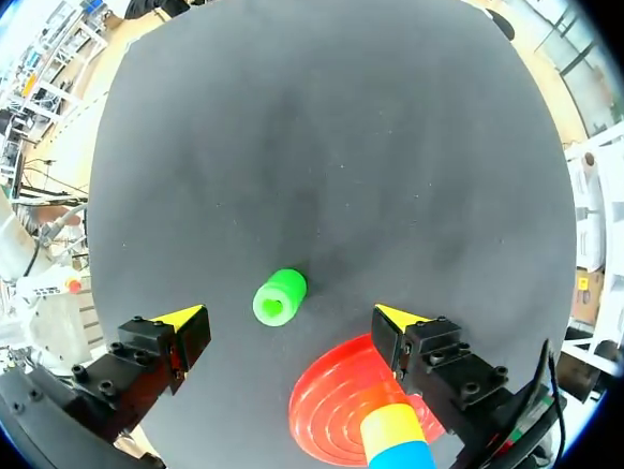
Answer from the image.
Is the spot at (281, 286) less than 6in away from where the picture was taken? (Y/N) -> Y
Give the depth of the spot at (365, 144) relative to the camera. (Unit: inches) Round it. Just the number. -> 6
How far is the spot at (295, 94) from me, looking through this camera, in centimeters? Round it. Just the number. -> 17
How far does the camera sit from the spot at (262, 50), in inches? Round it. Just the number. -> 7
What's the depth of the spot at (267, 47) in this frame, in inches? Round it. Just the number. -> 7
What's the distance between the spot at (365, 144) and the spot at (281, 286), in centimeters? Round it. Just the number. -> 12
